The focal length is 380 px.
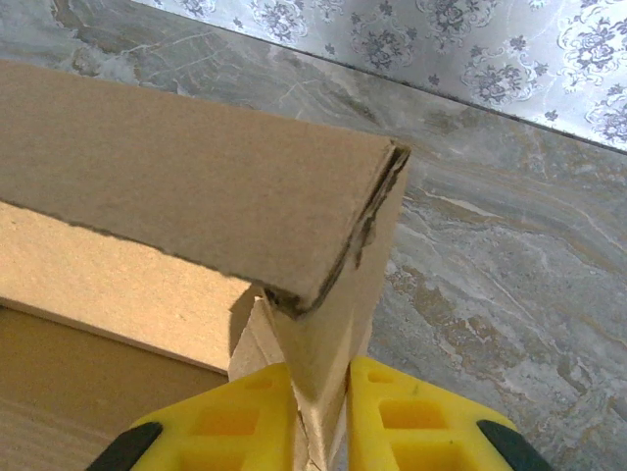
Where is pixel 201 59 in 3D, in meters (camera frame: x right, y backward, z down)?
(-0.132, -0.442, -0.205)

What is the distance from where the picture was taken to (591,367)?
0.298m

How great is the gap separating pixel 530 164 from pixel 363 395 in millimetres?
363

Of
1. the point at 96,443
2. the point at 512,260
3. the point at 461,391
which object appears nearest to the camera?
the point at 96,443

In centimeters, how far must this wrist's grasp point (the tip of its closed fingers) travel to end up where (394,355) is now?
23.8

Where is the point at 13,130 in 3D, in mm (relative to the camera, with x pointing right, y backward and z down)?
(-56, -70, -20)

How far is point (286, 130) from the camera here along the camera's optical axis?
0.225 feet

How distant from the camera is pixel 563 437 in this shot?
0.283 m

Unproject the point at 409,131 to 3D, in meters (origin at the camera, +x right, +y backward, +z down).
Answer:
(0.096, -0.385, -0.105)

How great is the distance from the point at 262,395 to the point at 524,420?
0.296 m

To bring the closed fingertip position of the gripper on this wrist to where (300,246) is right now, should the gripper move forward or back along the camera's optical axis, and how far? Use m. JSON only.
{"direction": "back", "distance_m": 0.040}

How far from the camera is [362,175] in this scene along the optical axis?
0.061 m

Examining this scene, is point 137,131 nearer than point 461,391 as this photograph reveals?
Yes

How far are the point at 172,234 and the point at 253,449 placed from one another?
3.4 centimetres

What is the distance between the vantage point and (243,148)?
0.066m

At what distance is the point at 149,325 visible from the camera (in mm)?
160

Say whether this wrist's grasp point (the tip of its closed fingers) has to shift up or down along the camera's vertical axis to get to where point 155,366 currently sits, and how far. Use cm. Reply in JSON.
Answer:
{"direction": "down", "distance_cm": 2.4}

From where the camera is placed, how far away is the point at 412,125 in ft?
1.271

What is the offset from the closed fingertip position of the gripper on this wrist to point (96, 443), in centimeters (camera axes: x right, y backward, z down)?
(-8.9, -5.9, 4.8)

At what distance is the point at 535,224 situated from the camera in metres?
0.342

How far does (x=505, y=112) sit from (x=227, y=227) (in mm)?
406

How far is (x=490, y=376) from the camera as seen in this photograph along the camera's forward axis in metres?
0.302

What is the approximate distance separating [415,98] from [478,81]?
0.062m

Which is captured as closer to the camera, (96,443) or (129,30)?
(96,443)

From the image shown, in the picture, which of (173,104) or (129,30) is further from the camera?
(129,30)

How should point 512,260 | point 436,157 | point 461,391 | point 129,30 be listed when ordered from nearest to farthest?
point 461,391 < point 512,260 < point 436,157 < point 129,30

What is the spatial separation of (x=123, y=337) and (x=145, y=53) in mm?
400
